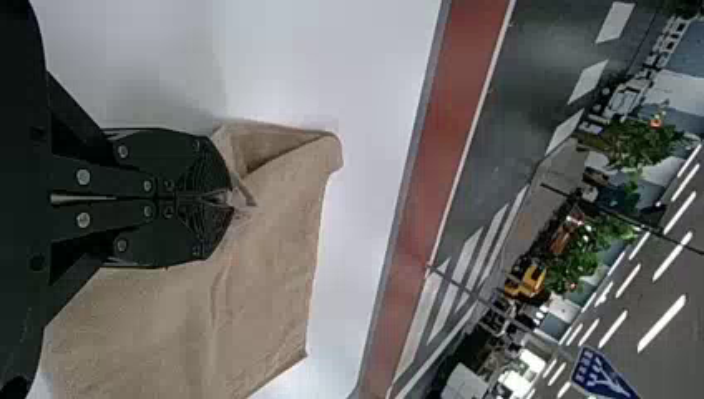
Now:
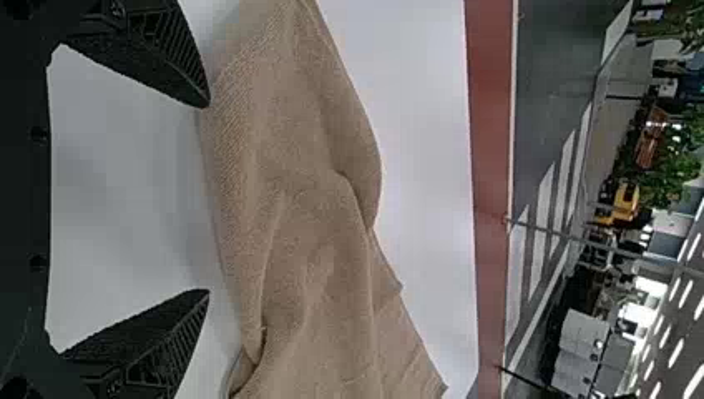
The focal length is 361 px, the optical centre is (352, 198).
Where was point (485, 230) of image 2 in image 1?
[405, 269]
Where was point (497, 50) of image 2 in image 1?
[461, 113]
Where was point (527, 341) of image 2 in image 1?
[415, 382]
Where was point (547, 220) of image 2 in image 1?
[462, 276]
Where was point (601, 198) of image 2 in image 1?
[514, 271]
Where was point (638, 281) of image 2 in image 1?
[523, 353]
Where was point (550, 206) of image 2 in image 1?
[468, 265]
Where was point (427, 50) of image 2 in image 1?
[384, 100]
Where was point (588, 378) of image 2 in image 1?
out of view
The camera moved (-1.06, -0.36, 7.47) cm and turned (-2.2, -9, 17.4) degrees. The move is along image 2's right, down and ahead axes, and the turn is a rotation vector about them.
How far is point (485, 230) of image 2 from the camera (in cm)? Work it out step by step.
Match in image 1: (405, 269)
Lens distortion: small
With the camera's turn undone = (405, 269) rotated by (2.2, 9, -17.4) degrees = (481, 229)
Disparity in x = 481 - 485 = -4 px, too small to triangulate
Depth ≈ 321.4 cm
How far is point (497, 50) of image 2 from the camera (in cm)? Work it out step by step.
Match in image 1: (461, 113)
Lens distortion: small
With the camera's turn undone = (461, 113) rotated by (2.2, 9, -17.4) degrees = (492, 53)
Disparity in x = 492 - 497 = -5 px, too small to triangulate
Depth ≈ 250.9 cm
